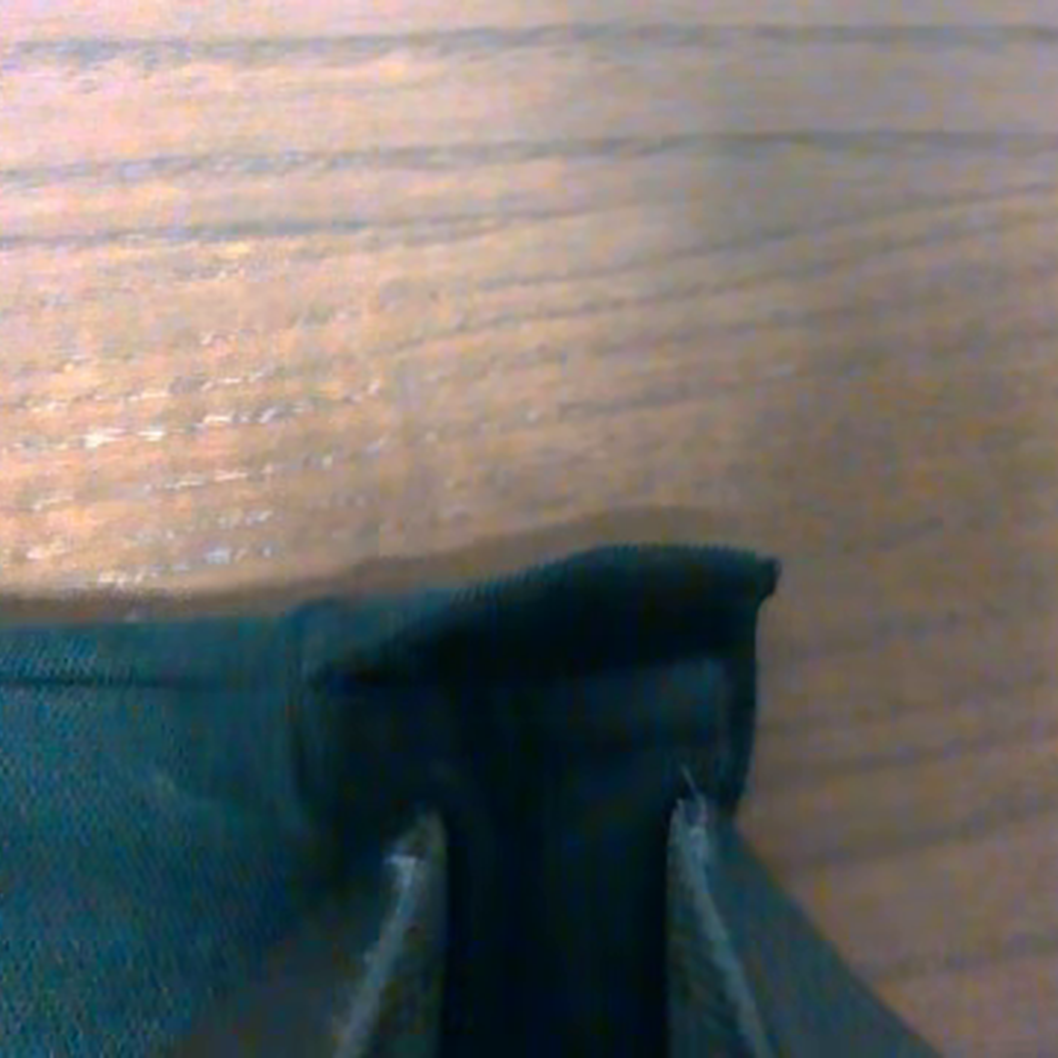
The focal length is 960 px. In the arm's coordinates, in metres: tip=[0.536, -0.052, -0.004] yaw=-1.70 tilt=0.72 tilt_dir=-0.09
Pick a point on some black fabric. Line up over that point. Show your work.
Black fabric: pixel (10, 839)
Where the gripper would land: (557, 873)
Gap right in the image ≈ -0.058 m
Gap up in the image ≈ 0.003 m
Image right, in the arm's axes = (cos(yaw), sin(yaw)) = (cos(-1.70), sin(-1.70)) = (-0.129, -0.992)
Image up, in the arm's axes = (-sin(yaw), cos(yaw)) = (0.992, -0.129)
Move = gap right × image right + gap up × image up = -0.058 × (-0.129, -0.992) + 0.003 × (0.992, -0.129) = (0.010, 0.057) m
New position = tip + move = (0.536, -0.052) + (0.010, 0.057) = (0.546, 0.005) m
Distance to move = √(0.010² + 0.057²) = 0.058 m
Lined up to begin with (within 0.02 m)? 0.058 ≥ 0.02, so no
